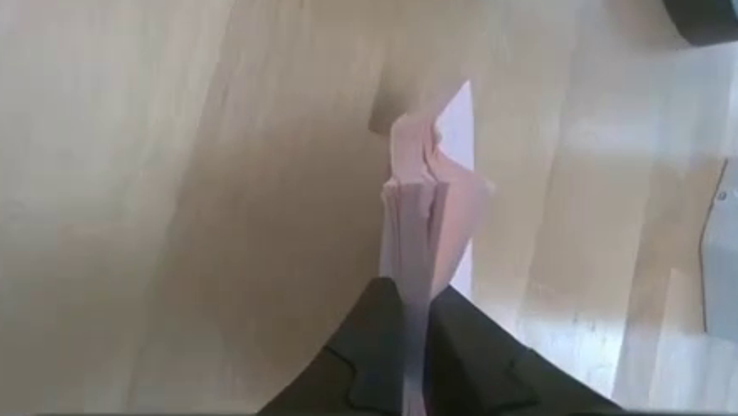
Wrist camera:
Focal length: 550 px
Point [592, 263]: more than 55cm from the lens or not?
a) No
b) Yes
a
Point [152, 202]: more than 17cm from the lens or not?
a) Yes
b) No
b
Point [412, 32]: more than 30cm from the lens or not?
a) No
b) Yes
a
